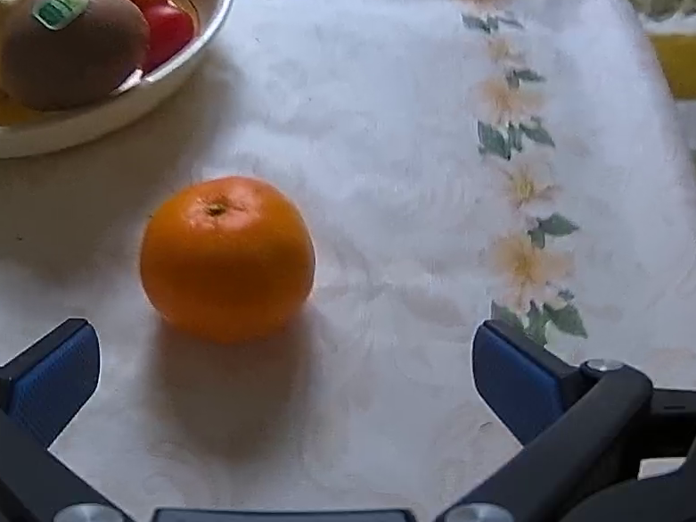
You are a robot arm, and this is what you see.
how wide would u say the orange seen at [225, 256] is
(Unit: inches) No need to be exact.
2 inches
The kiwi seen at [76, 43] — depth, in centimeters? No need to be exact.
24 centimeters
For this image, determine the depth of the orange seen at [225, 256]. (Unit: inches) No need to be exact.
8 inches
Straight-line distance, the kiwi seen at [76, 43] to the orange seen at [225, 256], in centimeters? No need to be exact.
10 centimeters
